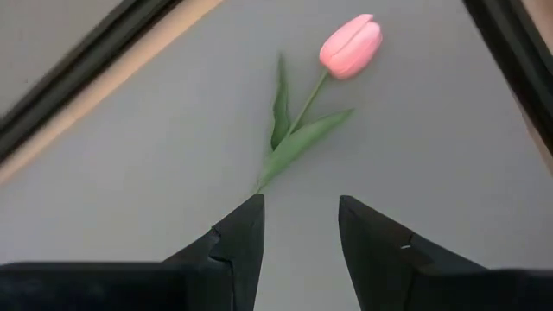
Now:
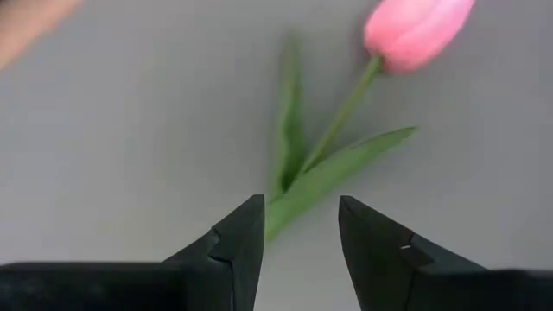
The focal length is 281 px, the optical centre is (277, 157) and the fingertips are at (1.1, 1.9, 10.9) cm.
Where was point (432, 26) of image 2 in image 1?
[352, 48]
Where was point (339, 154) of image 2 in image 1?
[305, 127]
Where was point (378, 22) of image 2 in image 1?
[325, 46]
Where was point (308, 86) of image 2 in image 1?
[289, 85]
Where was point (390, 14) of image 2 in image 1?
[331, 41]
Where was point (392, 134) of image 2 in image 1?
[339, 113]
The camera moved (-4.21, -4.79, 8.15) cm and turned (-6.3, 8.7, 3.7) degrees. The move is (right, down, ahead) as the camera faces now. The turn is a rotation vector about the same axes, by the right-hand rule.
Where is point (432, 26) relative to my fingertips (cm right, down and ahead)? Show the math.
Same point in image 1: (352, 48)
Lens distortion: small
Without the rotation = (352, 48) rotated by (6.3, -8.7, -3.7) degrees = (302, 11)
Parallax in x = 302 − 432 = -130 px
Pixels from centre = 302 − 277 = 25 px
Depth = (focal length × move right − pixels from centre × move ahead) / parallax = (281 × (-4.21) − 25 × 8.15) / (-130) = (-1183.01 − 203.75) / (-130) = -1386.76 / (-130) = 10.7 cm
Right of the camera = (x − centre x) × depth / focal length = (432 − 277) × 10.7 / 281 = 5.9 cm
Down from the camera = (y − centre y) × depth / focal length = (26 − 157) × 10.7 / 281 = -5.0 cm
From the fingertips = (right, down, depth) − fingertips = (5.9, -5.0, 10.7) − (1.1, 1.9, 10.9) = (4.8, -6.9, -0.2) cm
Between the fingers? no
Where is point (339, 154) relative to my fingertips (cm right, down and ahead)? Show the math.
Same point in image 1: (305, 127)
Lens distortion: small
Without the rotation = (305, 127) rotated by (6.3, -8.7, -3.7) degrees = (259, 95)
Parallax in x = 259 − 339 = -80 px
Pixels from centre = 259 − 277 = -18 px
Depth = (focal length × move right − pixels from centre × move ahead) / parallax = (281 × (-4.21) − (-18) × 8.15) / (-80) = (-1183.01 − (-146.7)) / (-80) = -1036.31 / (-80) = 13.0 cm
Right of the camera = (x − centre x) × depth / focal length = (339 − 277) × 13.0 / 281 = 2.9 cm
Down from the camera = (y − centre y) × depth / focal length = (154 − 157) × 13.0 / 281 = -0.1 cm
From the fingertips = (right, down, depth) − fingertips = (2.9, -0.1, 13.0) − (1.1, 1.9, 10.9) = (1.8, -2.0, 2.1) cm
Between the fingers? no
